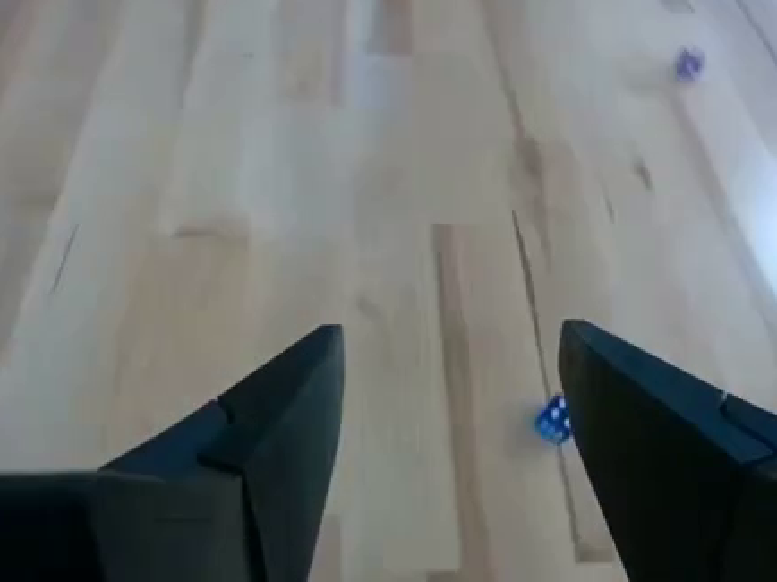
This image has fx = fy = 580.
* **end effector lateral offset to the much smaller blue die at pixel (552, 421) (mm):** right 49
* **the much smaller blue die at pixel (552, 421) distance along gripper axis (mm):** 108
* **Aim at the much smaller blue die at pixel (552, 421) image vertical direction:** down
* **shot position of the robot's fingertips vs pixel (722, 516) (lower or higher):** higher
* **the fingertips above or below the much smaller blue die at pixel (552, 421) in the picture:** above
